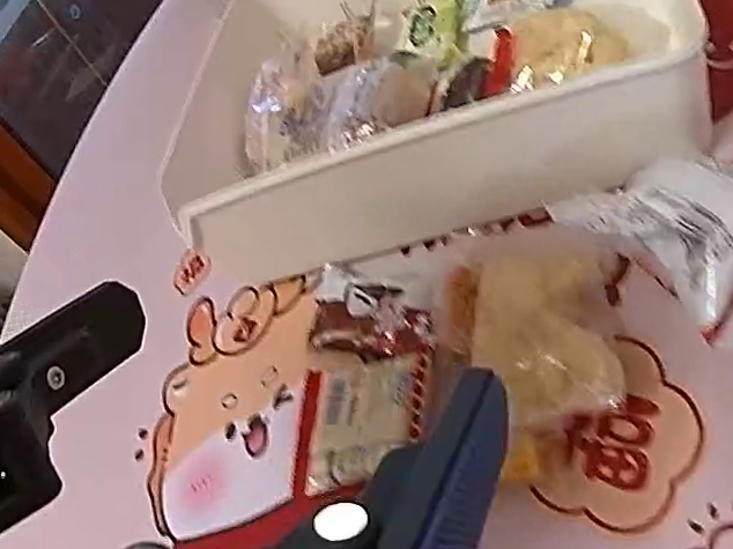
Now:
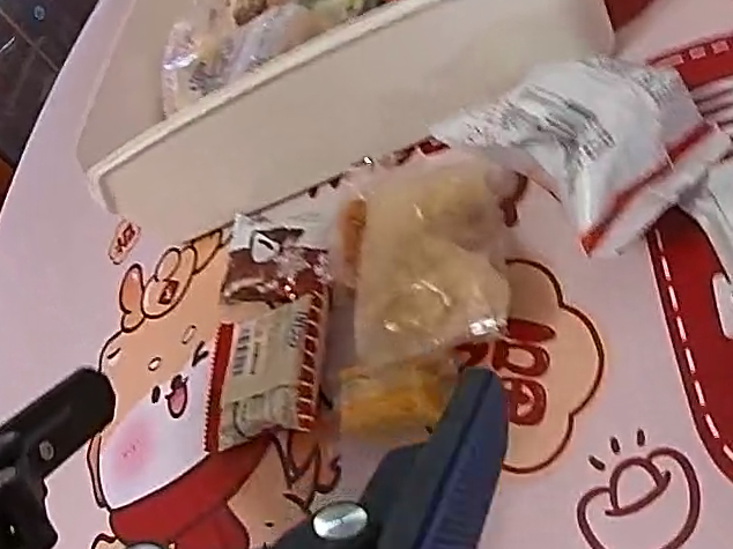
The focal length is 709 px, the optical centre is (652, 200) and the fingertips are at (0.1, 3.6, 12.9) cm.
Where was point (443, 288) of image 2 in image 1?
[565, 364]
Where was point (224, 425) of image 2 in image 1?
[316, 471]
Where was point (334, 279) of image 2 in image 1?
[438, 341]
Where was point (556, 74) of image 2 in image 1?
[678, 175]
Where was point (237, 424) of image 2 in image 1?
[332, 473]
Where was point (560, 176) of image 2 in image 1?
[678, 269]
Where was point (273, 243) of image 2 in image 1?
[370, 299]
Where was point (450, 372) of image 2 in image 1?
[559, 437]
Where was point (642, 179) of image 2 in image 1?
out of view
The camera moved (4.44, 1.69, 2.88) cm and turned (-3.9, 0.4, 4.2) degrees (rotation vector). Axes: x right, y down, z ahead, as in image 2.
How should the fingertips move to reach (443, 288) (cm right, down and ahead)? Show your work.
In image 1: (565, 364)
Lens distortion: small
With the camera's turn undone = (565, 364) rotated by (3.9, -0.4, -4.2) degrees = (572, 320)
Disparity in x = 572 − 443 = 129 px
Pixels from centre = 572 − 652 = -80 px
Depth = (focal length × move right − pixels from centre × move ahead) / disparity = (709 × 4.44 − (-80) × 2.88) / 129 = (3147.96 − (-230.4)) / 129 = 3378.36 / 129 = 26.2 cm
Right of the camera ≈ -8.0 cm
Down from the camera ≈ 3.4 cm
Offset = (right, down, depth) − fingertips = (-8.0, 3.4, 26.2) − (0.1, 3.6, 12.9) = (-8.1, -0.2, 13.3) cm
Between the fingers? no
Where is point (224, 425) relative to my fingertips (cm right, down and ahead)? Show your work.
In image 1: (316, 471)
Lens distortion: too large to triangulate
Estimated depth ≈ 26.9 cm
Right of the camera ≈ -19.6 cm
Down from the camera ≈ 10.3 cm
Offset = (right, down, depth) − fingertips = (-19.6, 10.3, 26.9) − (0.1, 3.6, 12.9) = (-19.7, 6.7, 14.0) cm
Between the fingers? no
